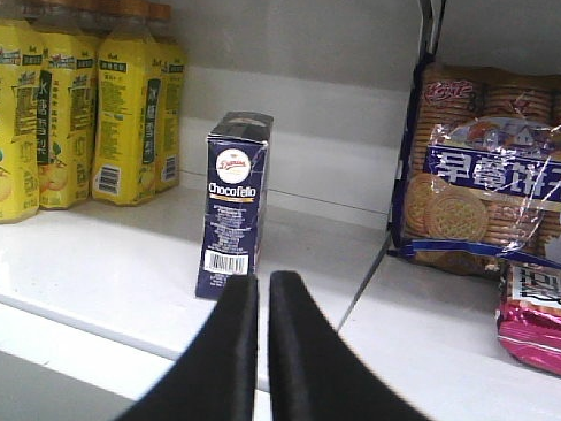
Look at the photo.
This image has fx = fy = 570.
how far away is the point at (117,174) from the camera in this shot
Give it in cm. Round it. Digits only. 59
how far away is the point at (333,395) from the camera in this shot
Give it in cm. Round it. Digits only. 7
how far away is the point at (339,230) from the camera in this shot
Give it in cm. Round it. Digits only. 61
